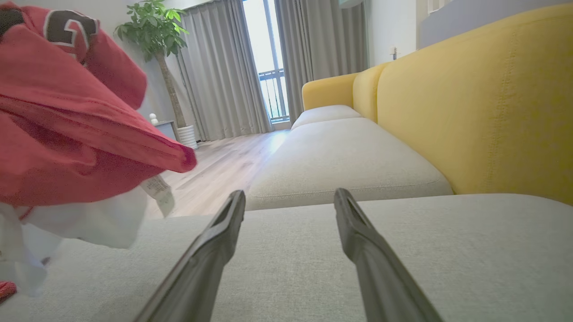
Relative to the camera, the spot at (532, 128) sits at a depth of 15.9 in.
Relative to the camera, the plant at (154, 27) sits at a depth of 101.8 in.
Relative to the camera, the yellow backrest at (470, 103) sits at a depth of 19.0 in.
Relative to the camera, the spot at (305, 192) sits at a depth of 23.3 in.
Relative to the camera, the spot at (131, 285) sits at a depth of 11.3 in.
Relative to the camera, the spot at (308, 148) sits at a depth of 34.3 in.
